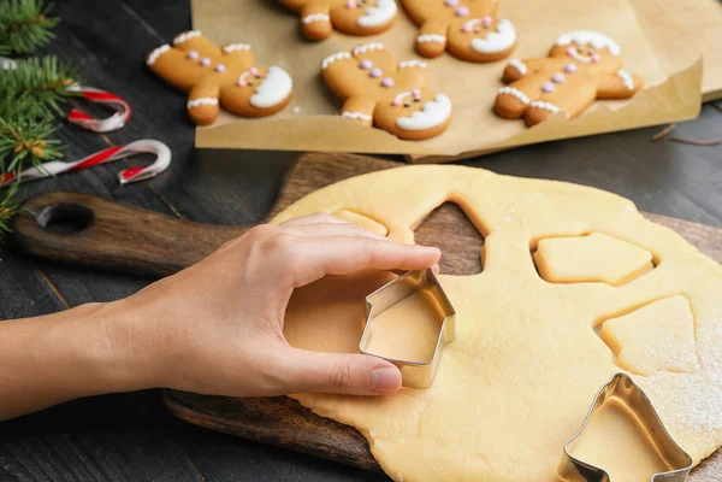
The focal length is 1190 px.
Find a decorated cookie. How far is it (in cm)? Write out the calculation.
Location: (566, 78)
Opposite edges: (496, 100), (621, 62)
Size in the image = sqrt((621 - 496)**2 + (100 - 62)**2) = 131 px
True size ~ 7.8 cm
Distance from the camera = focal length * true size / size in the image = 1190 * 7.8 / 131 = 70.9 cm
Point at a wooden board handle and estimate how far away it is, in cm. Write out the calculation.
Location: (113, 234)
Opposite edges: (15, 224), (250, 227)
Size in the image = sqrt((250 - 15)**2 + (227 - 224)**2) = 235 px
True size ~ 12.5 cm
Distance from the camera = focal length * true size / size in the image = 1190 * 12.5 / 235 = 63.3 cm
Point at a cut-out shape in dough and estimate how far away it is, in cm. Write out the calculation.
Location: (591, 259)
Opposite edges: (534, 258), (654, 264)
Size in the image = sqrt((654 - 534)**2 + (264 - 258)**2) = 120 px
True size ~ 6.0 cm
Distance from the camera = focal length * true size / size in the image = 1190 * 6.0 / 120 = 59.5 cm
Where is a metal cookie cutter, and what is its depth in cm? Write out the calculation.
Location: (395, 297)
Opposite edges: (406, 272), (421, 387)
Size in the image = sqrt((421 - 406)**2 + (387 - 272)**2) = 116 px
True size ~ 5.6 cm
Distance from the camera = focal length * true size / size in the image = 1190 * 5.6 / 116 = 57.4 cm
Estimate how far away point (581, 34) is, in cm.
73.6
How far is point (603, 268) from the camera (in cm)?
59.7
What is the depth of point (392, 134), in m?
0.688
